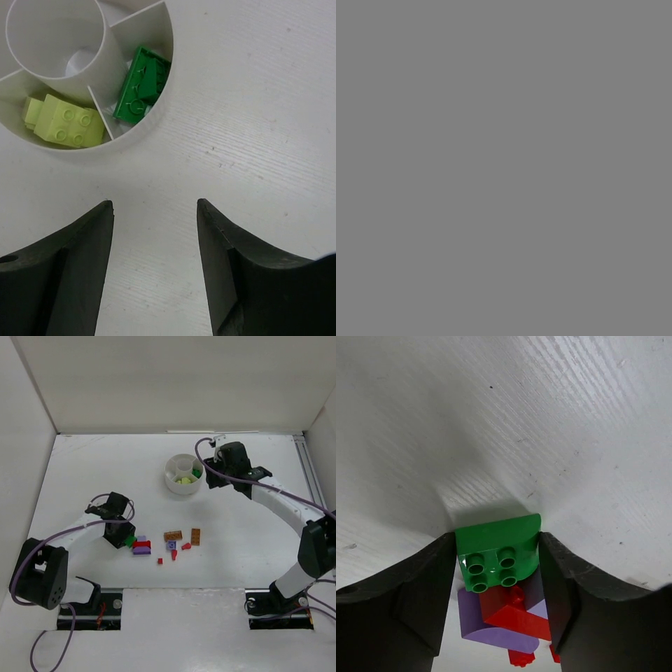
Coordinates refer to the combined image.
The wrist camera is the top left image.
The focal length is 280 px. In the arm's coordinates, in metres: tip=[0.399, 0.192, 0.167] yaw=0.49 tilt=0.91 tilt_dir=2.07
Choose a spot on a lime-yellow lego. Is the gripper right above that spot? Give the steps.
Lime-yellow lego: at (65, 120)
Spot straight below the gripper: (161, 193)
Error right in the image: about -0.067 m
Error up in the image: about 0.057 m
Image right, in the arm's axes = (cos(yaw), sin(yaw)) = (cos(0.49), sin(0.49)) = (0.882, 0.471)
Image up, in the arm's axes = (-sin(yaw), cos(yaw)) = (-0.471, 0.882)
Move = error right * image right + error up * image up = -0.067 * (0.882, 0.471) + 0.057 * (-0.471, 0.882) = (-0.086, 0.019) m
Goal = tip + move = (0.399, 0.192) + (-0.086, 0.019) = (0.313, 0.211) m
Length of the move = sqrt((-0.086)^2 + 0.019^2) = 0.088 m
Lined up (within 0.02 m)? 0.088 >= 0.02, so no
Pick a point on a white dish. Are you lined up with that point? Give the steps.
White dish: at (114, 143)
Spot straight below the gripper: (161, 193)
Error right in the image: about -0.029 m
Error up in the image: about 0.039 m
Image right, in the arm's axes = (cos(yaw), sin(yaw)) = (cos(0.49), sin(0.49)) = (0.882, 0.471)
Image up, in the arm's axes = (-sin(yaw), cos(yaw)) = (-0.471, 0.882)
Move = error right * image right + error up * image up = -0.029 * (0.882, 0.471) + 0.039 * (-0.471, 0.882) = (-0.044, 0.021) m
Goal = tip + move = (0.399, 0.192) + (-0.044, 0.021) = (0.355, 0.213) m
Length of the move = sqrt((-0.044)^2 + 0.021^2) = 0.049 m
Lined up (within 0.02 m)? 0.049 >= 0.02, so no
